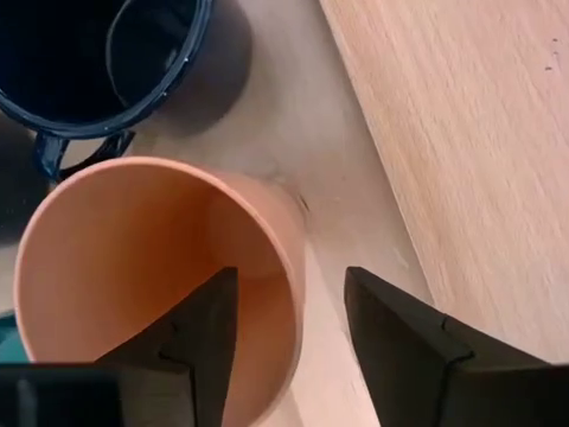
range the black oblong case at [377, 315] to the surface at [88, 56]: No black oblong case visible.
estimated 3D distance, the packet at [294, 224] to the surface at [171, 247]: Packet not visible.
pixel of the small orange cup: [141, 256]
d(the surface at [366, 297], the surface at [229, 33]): 17.0 cm.
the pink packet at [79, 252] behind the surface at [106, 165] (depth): Not in this picture.
